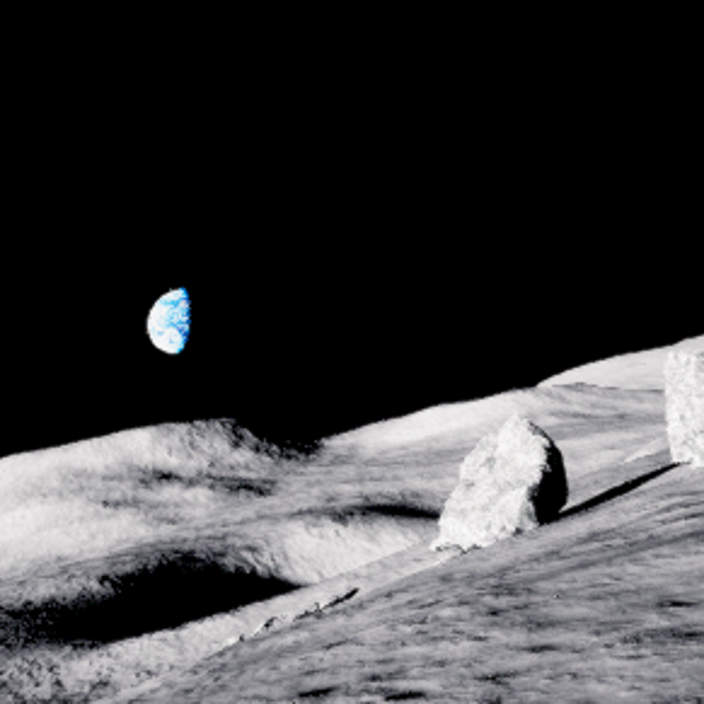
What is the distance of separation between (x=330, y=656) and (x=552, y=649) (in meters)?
6.00

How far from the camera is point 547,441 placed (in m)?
40.2

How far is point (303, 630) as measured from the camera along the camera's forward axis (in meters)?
25.5

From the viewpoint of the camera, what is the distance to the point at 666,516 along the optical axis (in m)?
19.9

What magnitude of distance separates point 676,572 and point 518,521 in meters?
24.2

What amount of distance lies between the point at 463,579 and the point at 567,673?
51.4 ft

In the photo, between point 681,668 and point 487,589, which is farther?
point 487,589

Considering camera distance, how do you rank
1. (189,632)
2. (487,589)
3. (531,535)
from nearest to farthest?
(487,589)
(531,535)
(189,632)

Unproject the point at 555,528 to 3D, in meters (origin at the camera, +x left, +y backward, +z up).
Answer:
(-7.85, -31.02, -6.84)

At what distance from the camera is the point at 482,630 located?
12622mm

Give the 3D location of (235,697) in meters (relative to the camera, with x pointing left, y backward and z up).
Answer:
(2.04, -13.78, -5.96)

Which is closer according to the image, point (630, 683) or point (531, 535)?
point (630, 683)

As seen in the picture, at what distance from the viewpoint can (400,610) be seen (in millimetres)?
21397

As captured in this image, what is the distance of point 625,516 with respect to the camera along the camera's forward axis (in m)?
23.6

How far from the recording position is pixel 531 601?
1388 centimetres

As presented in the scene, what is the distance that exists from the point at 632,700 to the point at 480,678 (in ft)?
8.37

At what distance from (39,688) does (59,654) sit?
1310 centimetres

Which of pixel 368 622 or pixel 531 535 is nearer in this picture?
pixel 368 622

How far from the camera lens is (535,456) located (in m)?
39.5

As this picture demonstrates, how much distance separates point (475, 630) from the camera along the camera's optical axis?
12.8 m

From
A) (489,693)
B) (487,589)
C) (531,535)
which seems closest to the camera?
(489,693)

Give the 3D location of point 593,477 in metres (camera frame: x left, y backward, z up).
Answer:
(-20.80, -68.76, -10.80)

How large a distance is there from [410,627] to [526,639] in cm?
426
